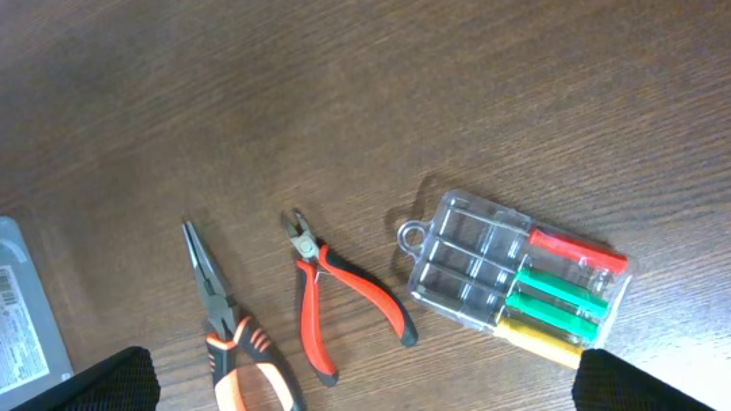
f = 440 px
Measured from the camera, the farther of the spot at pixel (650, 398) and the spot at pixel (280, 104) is the spot at pixel (280, 104).
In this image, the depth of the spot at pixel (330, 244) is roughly 11.2 inches.
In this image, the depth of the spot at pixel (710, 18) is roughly 9.7 inches.
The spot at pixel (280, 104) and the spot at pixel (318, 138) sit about 1.4 inches from each other.
